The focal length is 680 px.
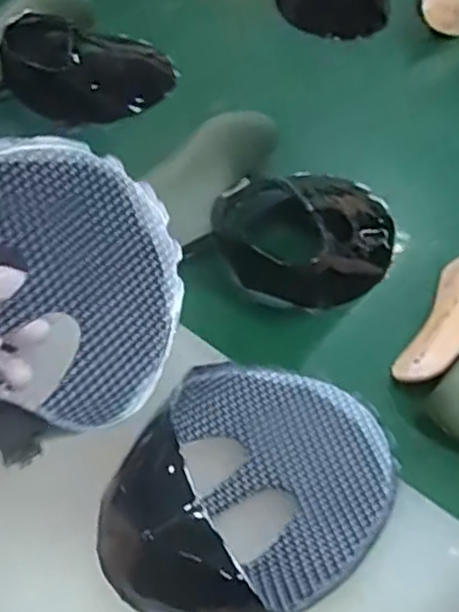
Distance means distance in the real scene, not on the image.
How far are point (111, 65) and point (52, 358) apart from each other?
45.7 centimetres

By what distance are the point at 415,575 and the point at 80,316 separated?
8.83 inches

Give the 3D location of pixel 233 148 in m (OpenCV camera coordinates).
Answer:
(0.004, -0.129, 0.582)

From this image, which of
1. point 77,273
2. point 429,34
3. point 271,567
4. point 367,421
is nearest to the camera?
point 271,567

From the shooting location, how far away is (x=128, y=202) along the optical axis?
390 mm

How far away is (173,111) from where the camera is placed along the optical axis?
0.743 metres

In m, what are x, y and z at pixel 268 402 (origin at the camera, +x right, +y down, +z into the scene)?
(0.024, 0.060, 0.420)

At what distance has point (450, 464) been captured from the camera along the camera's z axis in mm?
461

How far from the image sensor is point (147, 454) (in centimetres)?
34.1

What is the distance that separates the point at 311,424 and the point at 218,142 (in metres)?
0.271

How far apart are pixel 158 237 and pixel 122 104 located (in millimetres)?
375

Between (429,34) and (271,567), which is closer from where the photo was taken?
(271,567)

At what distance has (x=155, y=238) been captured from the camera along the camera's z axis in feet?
1.300

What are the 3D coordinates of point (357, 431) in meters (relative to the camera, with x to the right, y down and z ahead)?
(0.079, 0.077, 0.411)

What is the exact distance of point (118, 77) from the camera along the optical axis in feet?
2.360

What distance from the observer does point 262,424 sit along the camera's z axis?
408 mm

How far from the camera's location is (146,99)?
73.8 cm

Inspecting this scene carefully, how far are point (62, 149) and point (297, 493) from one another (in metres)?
0.222

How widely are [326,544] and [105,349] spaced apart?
0.156 metres

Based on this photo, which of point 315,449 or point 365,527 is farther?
point 315,449

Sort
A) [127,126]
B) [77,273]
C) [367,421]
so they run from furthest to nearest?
[127,126]
[367,421]
[77,273]

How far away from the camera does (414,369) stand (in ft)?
1.588

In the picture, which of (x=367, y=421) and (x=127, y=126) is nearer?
(x=367, y=421)
